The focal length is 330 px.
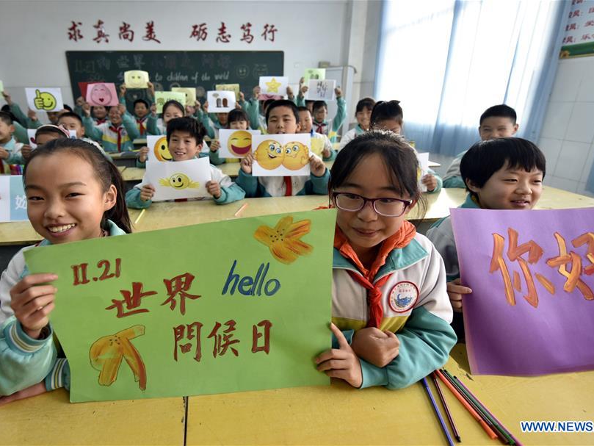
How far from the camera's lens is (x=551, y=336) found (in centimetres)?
74

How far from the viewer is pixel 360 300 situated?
2.73 ft

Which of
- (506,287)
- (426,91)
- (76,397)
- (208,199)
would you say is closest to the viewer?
(76,397)

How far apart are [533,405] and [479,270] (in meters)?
0.29

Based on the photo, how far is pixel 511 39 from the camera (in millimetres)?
3371

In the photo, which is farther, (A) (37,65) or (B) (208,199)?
(A) (37,65)

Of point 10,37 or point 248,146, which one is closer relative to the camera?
point 248,146

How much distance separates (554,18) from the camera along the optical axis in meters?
3.01

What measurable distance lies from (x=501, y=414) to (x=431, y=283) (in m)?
0.30

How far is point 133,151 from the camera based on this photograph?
4.32m

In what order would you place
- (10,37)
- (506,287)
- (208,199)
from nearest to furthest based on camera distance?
(506,287) < (208,199) < (10,37)

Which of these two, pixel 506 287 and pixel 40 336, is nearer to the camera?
pixel 40 336

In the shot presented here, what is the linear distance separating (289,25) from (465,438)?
753cm

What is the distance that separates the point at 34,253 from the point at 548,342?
1058 millimetres

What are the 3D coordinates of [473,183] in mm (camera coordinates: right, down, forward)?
(690, -155, 1270)

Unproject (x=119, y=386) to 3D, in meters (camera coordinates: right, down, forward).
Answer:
(-0.35, 0.32, 0.66)

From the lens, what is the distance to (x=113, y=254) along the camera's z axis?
602 mm

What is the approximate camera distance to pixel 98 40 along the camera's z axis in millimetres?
6482

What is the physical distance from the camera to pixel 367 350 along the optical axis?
721 millimetres

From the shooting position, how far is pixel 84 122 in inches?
185

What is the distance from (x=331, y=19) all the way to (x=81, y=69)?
5.06 m

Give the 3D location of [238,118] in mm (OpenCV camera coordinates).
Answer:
(-637, -1151, 3653)

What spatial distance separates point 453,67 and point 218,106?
3.11 meters
